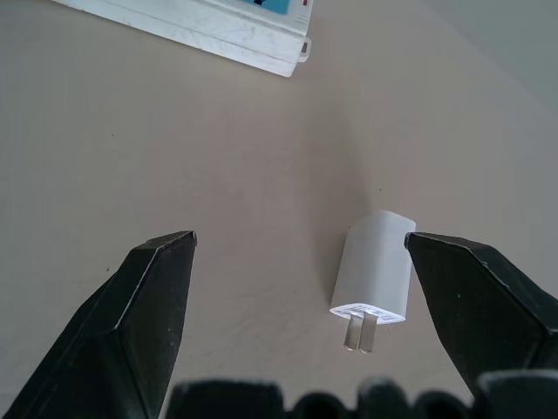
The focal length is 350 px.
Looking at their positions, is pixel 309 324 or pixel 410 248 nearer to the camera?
pixel 410 248

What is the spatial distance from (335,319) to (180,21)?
190mm

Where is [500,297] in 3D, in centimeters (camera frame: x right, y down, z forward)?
(4.3, 1.7, 6.4)

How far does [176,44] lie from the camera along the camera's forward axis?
0.705 feet

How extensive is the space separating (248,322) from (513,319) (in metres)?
0.124

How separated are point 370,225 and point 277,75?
117mm

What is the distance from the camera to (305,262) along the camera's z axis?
18.7 centimetres

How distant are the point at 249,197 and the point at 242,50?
3.74 inches

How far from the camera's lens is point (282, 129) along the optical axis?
0.215 m

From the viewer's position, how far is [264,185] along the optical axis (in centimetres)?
19.7

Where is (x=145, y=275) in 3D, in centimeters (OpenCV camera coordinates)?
(-2.6, 1.3, 6.8)

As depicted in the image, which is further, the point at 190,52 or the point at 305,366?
the point at 190,52

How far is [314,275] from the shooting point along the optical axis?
185 mm

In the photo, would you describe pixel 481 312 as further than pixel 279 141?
No

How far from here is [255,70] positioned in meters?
0.226

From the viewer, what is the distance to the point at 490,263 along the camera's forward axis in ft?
0.228

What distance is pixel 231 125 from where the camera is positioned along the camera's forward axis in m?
0.206

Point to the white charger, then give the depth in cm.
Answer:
[377,271], 17.1 cm
